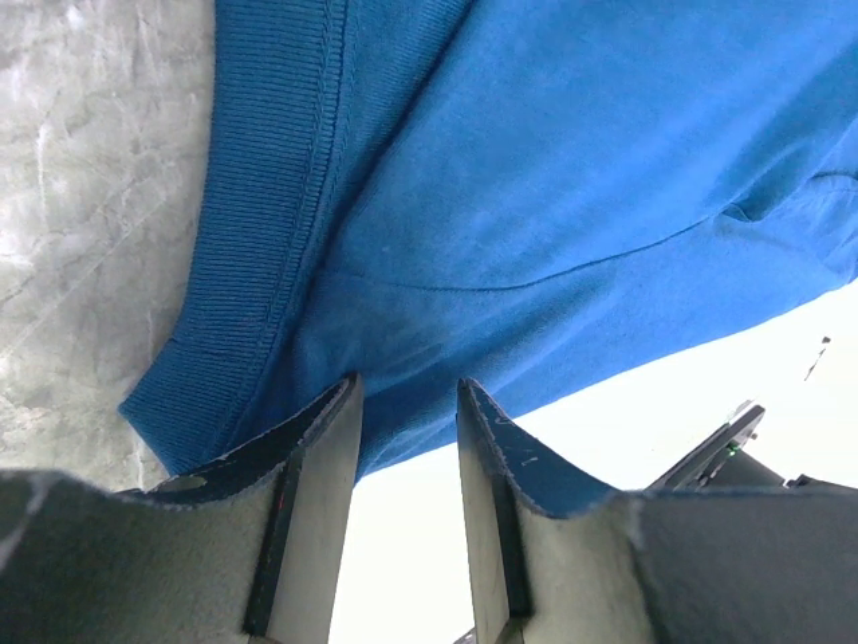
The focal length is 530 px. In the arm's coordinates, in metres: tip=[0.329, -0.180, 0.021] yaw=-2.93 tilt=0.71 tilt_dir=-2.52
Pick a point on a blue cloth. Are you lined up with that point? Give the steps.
Blue cloth: pixel (534, 200)
Going straight down, the gripper lands at: (393, 376)
Error right in the picture ≈ 0.049 m
Error up in the picture ≈ 0.043 m
Picture right, in the arm's axes = (cos(yaw), sin(yaw)) = (cos(-2.93), sin(-2.93)) = (-0.978, -0.210)
Picture up, in the arm's axes = (-sin(yaw), cos(yaw)) = (0.210, -0.978)
Move = error right × picture right + error up × picture up = 0.049 × (-0.978, -0.210) + 0.043 × (0.210, -0.978) = (-0.039, -0.052) m
Target = tip + move = (0.329, -0.180) + (-0.039, -0.052) = (0.290, -0.232) m
Length of the move = √((-0.039)² + (-0.052)²) = 0.065 m
Lined up (within 0.02 m)? 0.065 ≥ 0.02, so no
